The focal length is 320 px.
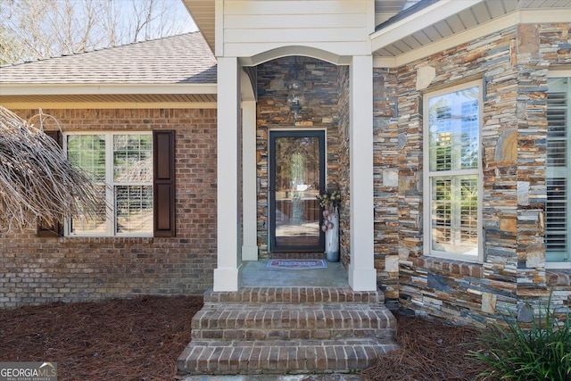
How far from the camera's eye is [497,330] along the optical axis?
9.32ft

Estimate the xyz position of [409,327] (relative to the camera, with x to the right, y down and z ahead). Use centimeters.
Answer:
(124, 136, 317)

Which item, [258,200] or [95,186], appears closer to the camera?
[95,186]

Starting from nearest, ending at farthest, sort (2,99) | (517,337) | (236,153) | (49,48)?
(517,337) < (236,153) < (2,99) < (49,48)

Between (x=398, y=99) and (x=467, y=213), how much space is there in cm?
144

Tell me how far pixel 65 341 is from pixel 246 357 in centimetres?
217

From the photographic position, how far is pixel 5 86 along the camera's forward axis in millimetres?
4258

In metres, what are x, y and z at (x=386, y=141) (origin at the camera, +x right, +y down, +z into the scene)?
(1.15, -0.56, 3.64)

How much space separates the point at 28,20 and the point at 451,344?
12696mm

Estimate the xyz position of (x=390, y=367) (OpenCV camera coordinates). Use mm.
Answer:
(819, 1380, 2494)

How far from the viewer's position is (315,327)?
291 centimetres

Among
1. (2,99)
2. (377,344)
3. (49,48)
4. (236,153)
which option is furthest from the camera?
(49,48)

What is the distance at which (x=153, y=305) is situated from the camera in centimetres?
439

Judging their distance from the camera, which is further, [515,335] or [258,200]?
[258,200]

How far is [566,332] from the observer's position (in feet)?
7.45

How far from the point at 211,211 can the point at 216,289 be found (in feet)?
5.40

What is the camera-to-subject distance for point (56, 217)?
9.81ft

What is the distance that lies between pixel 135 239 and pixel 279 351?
304 cm

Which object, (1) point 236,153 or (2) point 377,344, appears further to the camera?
(1) point 236,153

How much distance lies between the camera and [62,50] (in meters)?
9.91

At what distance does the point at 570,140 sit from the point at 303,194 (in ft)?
10.8

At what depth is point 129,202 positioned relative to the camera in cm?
485

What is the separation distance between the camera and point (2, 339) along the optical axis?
11.5 feet
